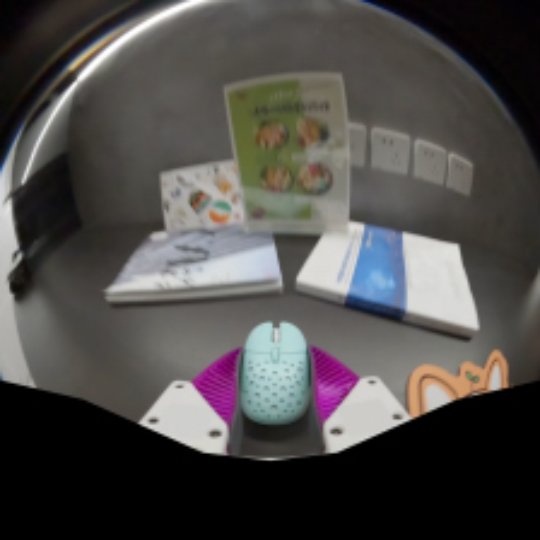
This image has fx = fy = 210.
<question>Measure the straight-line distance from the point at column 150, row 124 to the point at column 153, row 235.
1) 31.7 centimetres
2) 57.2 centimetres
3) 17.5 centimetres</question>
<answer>1)</answer>
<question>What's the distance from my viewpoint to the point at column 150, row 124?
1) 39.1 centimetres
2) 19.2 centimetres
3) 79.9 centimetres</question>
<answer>1)</answer>
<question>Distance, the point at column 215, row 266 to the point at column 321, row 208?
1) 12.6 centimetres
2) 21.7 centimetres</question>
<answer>2)</answer>
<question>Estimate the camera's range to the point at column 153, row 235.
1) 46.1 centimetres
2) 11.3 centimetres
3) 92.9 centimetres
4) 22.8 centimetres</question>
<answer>1)</answer>
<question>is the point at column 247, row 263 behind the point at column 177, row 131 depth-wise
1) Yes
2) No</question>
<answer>2)</answer>
